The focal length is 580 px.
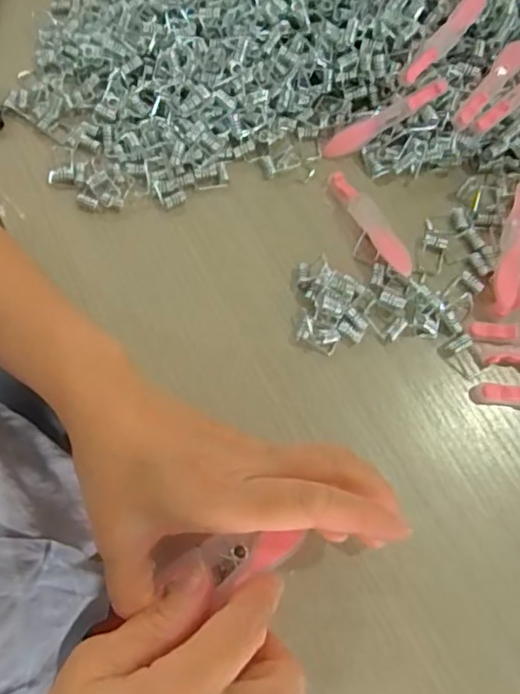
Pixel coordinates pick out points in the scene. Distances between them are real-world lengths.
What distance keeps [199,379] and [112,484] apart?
0.085m

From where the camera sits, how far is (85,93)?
0.359 metres

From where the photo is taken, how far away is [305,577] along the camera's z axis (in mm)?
295

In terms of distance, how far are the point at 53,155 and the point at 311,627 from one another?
0.298 metres

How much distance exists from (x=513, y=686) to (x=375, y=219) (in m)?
0.236

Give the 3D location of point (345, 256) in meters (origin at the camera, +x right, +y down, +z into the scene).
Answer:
(0.048, -0.055, 0.350)

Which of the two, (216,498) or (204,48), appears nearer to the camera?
(216,498)

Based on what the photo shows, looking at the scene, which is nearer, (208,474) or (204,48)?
(208,474)

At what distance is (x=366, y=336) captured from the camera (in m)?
0.335

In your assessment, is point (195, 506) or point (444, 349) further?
point (444, 349)

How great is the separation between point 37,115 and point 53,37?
66 millimetres

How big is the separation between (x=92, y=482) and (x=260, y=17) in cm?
29.6

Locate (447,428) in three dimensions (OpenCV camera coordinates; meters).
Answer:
(0.096, 0.041, 0.331)

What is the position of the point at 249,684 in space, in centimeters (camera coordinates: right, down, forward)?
(-0.6, 12.2, 22.8)

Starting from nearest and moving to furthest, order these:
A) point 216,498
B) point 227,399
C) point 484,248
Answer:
point 216,498 → point 227,399 → point 484,248

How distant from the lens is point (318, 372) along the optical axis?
0.330m

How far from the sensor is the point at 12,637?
0.985 feet

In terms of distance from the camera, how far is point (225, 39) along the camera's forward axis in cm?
35.6

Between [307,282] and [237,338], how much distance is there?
0.052 meters

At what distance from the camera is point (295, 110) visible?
372 mm

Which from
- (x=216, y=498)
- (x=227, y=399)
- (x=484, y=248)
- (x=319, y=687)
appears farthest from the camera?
(x=484, y=248)

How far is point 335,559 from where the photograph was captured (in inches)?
11.80

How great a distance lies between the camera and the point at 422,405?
334 mm
